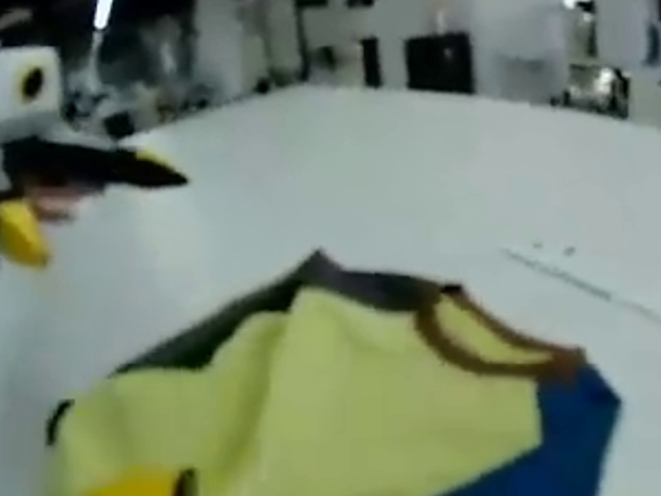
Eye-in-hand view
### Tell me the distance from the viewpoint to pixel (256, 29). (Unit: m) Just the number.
5.37

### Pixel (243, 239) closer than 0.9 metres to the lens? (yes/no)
Yes.

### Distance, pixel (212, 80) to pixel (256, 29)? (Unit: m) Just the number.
0.84

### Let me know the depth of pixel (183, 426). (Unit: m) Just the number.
0.25

